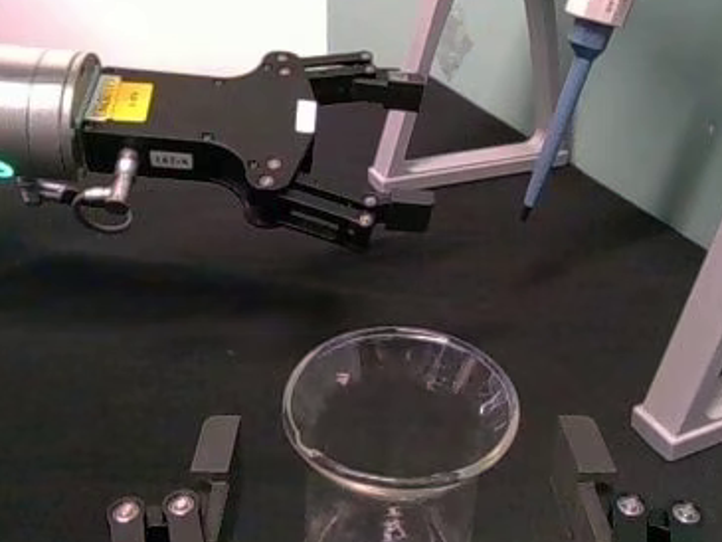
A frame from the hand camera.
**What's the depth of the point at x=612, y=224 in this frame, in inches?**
20.6

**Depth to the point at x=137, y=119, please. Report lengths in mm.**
317

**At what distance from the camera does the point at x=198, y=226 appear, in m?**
0.507

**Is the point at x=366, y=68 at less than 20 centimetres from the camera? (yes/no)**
no

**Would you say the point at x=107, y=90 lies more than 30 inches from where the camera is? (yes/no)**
no

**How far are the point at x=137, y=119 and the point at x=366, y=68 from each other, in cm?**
11.1

